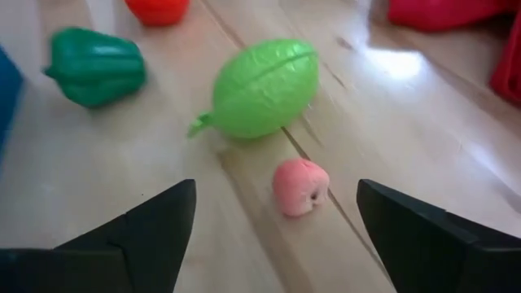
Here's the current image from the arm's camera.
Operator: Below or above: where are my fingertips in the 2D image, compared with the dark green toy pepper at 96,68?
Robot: below
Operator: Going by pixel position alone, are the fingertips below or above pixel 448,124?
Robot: below
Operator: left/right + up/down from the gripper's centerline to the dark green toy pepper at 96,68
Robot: left by 4 inches / up by 2 inches
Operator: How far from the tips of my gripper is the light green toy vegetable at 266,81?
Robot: around 2 inches
